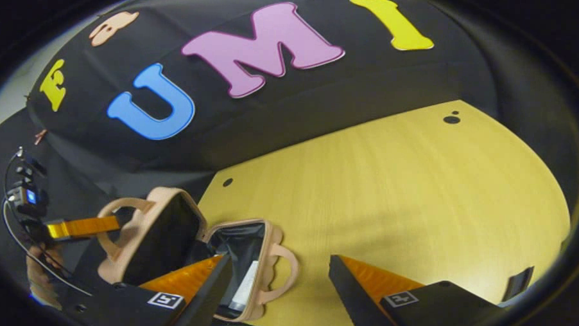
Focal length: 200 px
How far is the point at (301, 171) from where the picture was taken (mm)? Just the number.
592
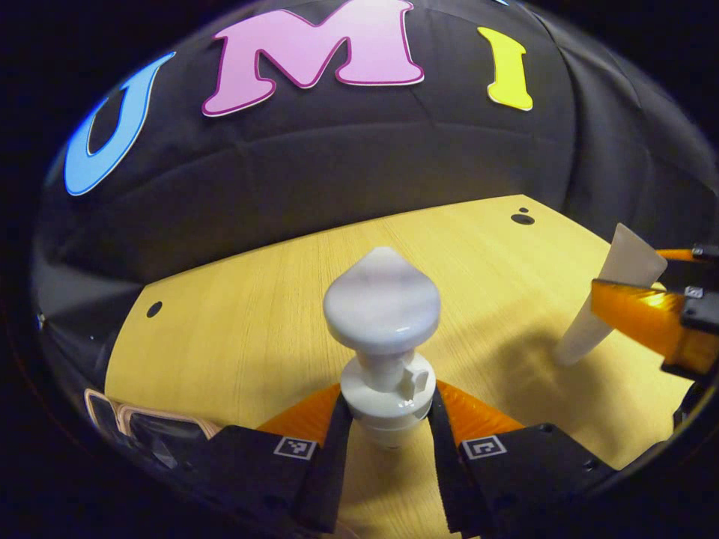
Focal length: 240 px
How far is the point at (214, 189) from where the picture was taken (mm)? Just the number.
353
